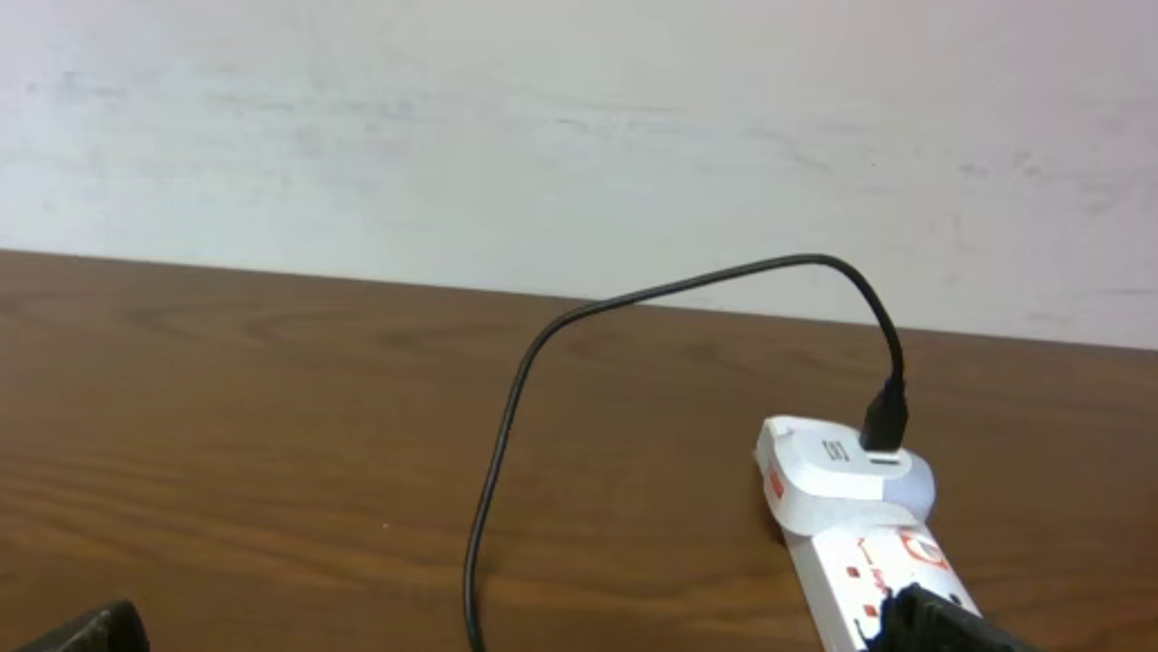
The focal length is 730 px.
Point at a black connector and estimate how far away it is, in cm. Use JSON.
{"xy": [883, 429], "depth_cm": 33.3}
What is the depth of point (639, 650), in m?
0.303
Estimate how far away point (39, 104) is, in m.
0.582
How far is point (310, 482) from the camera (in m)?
0.387
